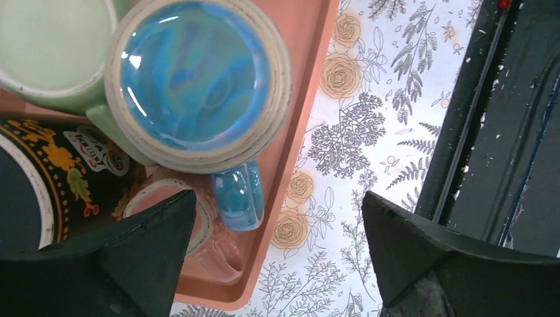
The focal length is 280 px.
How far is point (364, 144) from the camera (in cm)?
26.3
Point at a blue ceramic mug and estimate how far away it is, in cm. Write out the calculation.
Pixel: (199, 67)
Edges: (105, 83), (281, 124)
Size in pixels = √((281 − 105)² + (124 − 83)²) = 181 px
Real size ≈ 7.8 cm
Depth = focal length × real size / size in pixels = 280 × 7.8 / 181 = 12.1 cm
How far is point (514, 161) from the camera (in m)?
0.27
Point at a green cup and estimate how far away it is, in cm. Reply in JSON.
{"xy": [55, 31], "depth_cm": 14.2}
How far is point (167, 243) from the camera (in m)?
0.11
